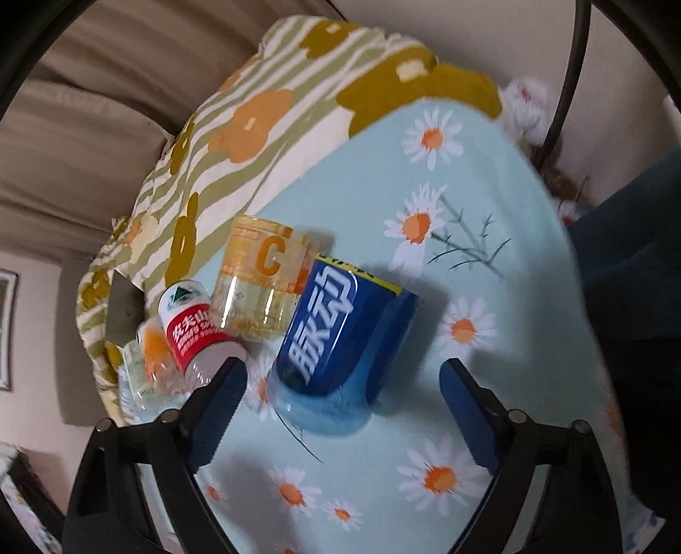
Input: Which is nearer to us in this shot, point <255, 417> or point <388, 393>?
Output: point <388, 393>
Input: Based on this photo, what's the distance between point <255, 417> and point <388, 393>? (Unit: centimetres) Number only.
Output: 13.2
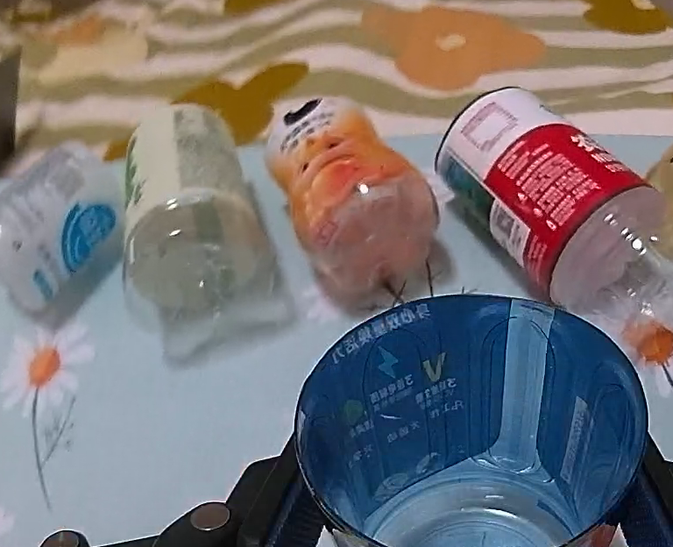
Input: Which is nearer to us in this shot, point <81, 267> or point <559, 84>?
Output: point <81, 267>
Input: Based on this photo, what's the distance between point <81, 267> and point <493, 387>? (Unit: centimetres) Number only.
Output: 24.9
